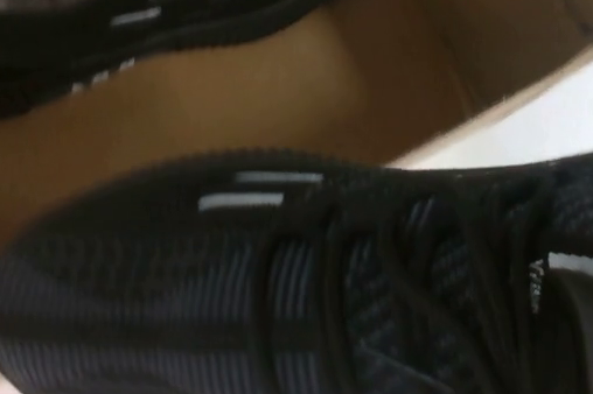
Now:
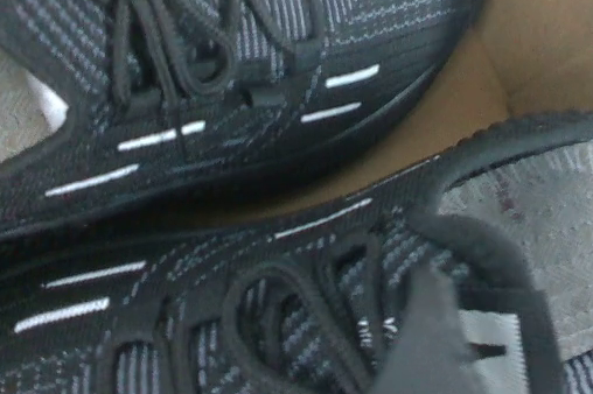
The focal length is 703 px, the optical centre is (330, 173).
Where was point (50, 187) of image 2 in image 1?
[113, 18]
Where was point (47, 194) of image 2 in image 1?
[111, 24]
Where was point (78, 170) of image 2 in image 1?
[128, 8]
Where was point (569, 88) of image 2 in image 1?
out of view
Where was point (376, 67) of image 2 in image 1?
out of view
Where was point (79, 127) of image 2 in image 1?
out of view
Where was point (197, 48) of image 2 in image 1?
out of view
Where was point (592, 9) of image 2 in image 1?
out of view
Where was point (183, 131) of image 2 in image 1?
out of view
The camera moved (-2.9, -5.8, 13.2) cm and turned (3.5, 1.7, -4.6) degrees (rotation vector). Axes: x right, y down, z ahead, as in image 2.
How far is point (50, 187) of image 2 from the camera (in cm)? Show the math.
Same point in image 1: (113, 18)
Lens distortion: small
Corrected for the turn = (113, 18) rotated by (-3.5, -1.7, 4.6) degrees = (104, 44)
Shift in y = 44 - 187 = -143 px
Pixels from centre = 44 - 173 = -129 px
Depth = (focal length * move down - pixels from centre * move ahead) / shift = (703 * (-5.8) - (-129) * 13.2) / (-143) = (-4077.4 - (-1702.8)) / (-143) = -2374.6 / (-143) = 16.6 cm
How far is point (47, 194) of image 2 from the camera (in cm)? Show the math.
Same point in image 1: (111, 24)
Lens distortion: small
Corrected for the turn = (111, 24) rotated by (-3.5, -1.7, 4.6) degrees = (102, 49)
Shift in y = 49 - 194 = -145 px
Pixels from centre = 49 - 173 = -124 px
Depth = (focal length * move down - pixels from centre * move ahead) / shift = (703 * (-5.8) - (-124) * 13.2) / (-145) = (-4077.4 - (-1636.8)) / (-145) = -2440.6 / (-145) = 16.8 cm
